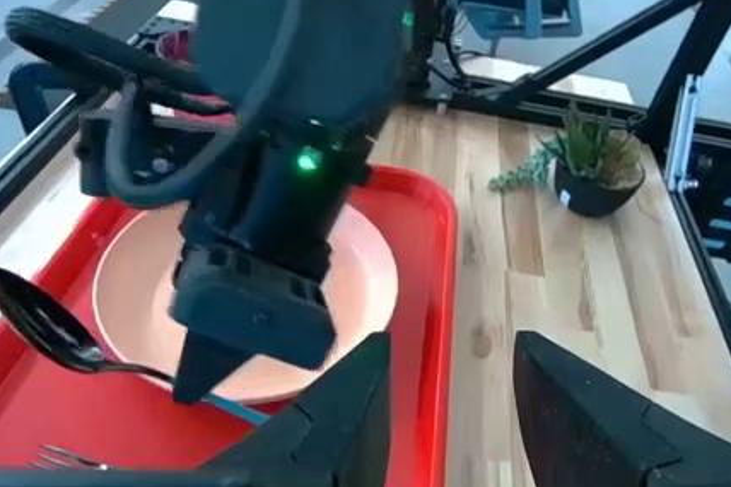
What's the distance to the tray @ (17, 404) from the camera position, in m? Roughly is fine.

About 0.40 m from the camera.

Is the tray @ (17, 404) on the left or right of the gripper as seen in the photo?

The answer is left.

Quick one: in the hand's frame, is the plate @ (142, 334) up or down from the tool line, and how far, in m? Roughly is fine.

It's 0.15 m down in the gripper's frame.

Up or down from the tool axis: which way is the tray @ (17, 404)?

The gripper should go down.

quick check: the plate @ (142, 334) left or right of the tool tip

Easy: left.

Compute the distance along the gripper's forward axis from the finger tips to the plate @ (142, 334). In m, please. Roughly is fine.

0.30 m from the fingertips.

